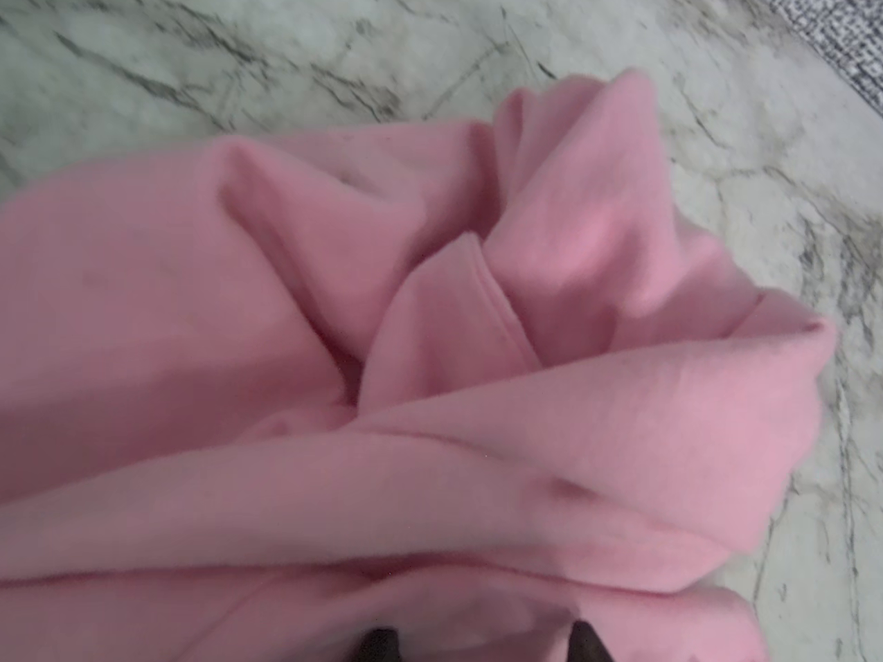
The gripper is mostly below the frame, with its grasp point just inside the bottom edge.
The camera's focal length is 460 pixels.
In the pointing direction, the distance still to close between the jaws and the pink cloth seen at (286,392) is 27 millimeters.
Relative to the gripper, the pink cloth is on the left.
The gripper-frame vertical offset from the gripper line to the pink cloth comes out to 42 millimeters up.
